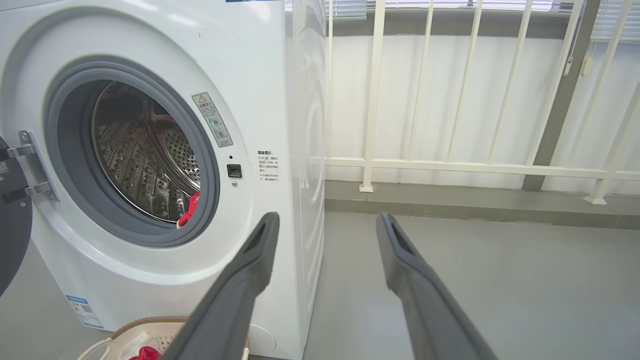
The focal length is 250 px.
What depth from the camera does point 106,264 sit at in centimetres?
51.6

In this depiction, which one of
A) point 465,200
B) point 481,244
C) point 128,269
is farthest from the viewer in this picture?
point 465,200

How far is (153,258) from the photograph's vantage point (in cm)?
50.7

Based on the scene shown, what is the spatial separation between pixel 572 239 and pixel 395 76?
1.099m

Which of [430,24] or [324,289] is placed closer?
[324,289]

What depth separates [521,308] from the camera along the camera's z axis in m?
0.714

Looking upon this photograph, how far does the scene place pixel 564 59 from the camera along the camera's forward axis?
38.83 inches

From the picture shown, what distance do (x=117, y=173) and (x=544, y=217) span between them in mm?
1723

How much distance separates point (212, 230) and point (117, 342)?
0.323 metres

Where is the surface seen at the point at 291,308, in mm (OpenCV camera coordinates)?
(-55, 216, 489)

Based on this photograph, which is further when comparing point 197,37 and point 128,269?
point 128,269

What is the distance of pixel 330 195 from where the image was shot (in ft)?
4.300

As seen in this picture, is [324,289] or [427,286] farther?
[324,289]

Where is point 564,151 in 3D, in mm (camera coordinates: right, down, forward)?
(1294, -257, 1235)

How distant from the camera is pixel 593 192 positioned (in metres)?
1.242

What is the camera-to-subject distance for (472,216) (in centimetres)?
119.9

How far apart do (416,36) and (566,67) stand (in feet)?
2.320

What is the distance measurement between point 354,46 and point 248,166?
42.81 inches

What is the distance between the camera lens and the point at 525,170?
1.229 metres

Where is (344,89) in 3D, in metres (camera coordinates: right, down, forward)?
(0.132, -0.575, 1.264)

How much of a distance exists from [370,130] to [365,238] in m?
0.548

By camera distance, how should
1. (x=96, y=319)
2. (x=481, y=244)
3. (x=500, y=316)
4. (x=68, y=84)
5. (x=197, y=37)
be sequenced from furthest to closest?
(x=481, y=244), (x=500, y=316), (x=96, y=319), (x=68, y=84), (x=197, y=37)

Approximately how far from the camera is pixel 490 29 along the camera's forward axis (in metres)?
1.052
